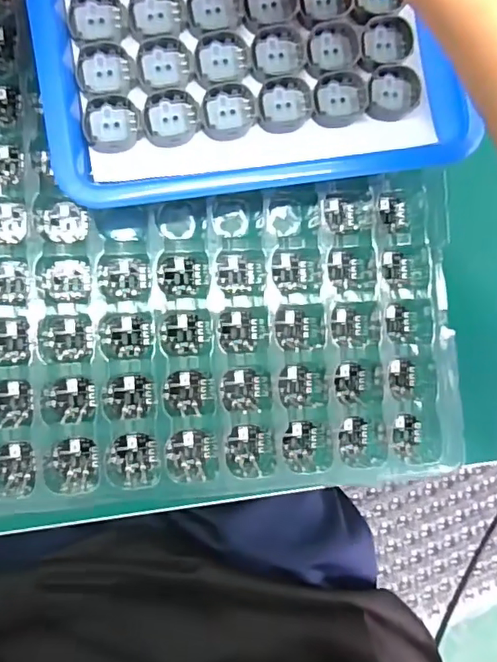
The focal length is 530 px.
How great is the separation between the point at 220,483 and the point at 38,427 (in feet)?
0.353

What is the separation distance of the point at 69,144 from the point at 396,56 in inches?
7.08

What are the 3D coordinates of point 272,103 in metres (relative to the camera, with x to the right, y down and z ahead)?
(0.012, -0.118, 0.274)

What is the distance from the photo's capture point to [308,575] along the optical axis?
0.366m

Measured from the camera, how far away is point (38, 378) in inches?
10.31

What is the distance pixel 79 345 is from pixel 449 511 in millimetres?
788

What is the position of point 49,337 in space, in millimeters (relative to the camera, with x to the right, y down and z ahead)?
(-110, 3, 285)

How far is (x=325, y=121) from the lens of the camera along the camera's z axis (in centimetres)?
28.1

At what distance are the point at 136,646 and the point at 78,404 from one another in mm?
177

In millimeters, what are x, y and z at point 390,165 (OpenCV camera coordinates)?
(76, -90, 294)

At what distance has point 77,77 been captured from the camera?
25.5 centimetres

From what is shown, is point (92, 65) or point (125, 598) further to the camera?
point (125, 598)

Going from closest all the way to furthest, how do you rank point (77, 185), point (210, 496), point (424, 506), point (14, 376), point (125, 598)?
1. point (77, 185)
2. point (14, 376)
3. point (210, 496)
4. point (125, 598)
5. point (424, 506)

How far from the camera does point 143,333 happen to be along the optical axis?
29.5 cm

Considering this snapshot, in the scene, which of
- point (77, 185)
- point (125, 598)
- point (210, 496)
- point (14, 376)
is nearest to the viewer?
point (77, 185)

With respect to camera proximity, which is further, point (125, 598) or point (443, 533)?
point (443, 533)

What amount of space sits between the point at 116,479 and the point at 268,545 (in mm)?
126

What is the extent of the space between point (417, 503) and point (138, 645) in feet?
2.106

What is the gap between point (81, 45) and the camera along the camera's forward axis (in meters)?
0.255

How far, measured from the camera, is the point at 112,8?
25.7cm

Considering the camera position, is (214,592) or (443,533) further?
(443,533)

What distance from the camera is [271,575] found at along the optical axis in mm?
380

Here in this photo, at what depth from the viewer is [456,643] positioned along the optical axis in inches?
40.46
